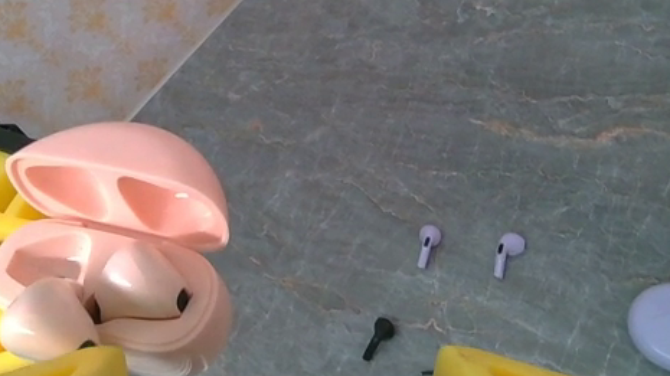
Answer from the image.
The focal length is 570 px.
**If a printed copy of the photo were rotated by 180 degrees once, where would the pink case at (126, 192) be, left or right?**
right

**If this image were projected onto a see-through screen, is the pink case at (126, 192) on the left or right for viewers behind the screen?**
right

